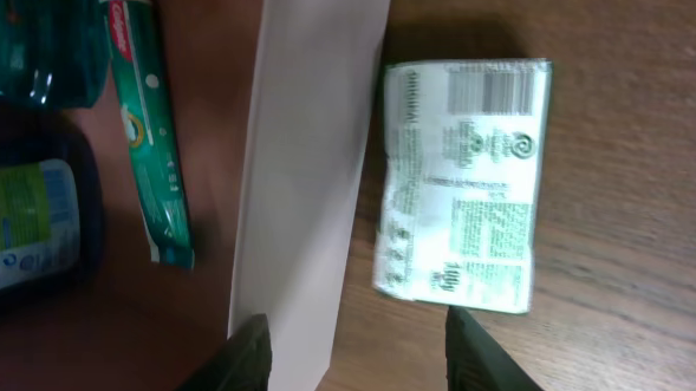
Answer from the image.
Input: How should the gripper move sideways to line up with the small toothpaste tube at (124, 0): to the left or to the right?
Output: left
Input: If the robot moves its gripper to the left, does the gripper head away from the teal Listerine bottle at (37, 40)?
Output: Nope.
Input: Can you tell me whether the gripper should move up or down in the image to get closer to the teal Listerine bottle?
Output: up
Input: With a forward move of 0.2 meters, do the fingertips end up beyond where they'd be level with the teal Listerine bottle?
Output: Yep.
